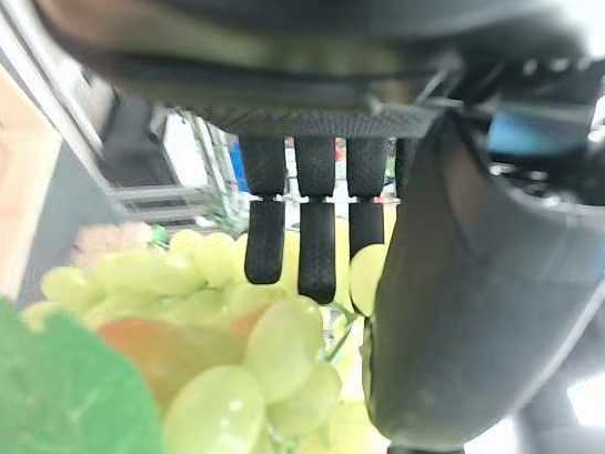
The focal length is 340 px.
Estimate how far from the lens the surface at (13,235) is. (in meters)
0.495 meters
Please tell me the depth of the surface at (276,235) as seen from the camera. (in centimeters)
13.9 centimeters
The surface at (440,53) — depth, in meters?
0.047 meters
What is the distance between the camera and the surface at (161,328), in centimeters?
10.4 centimeters
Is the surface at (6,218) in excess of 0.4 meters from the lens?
yes
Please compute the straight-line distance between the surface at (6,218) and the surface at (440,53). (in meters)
0.631 meters
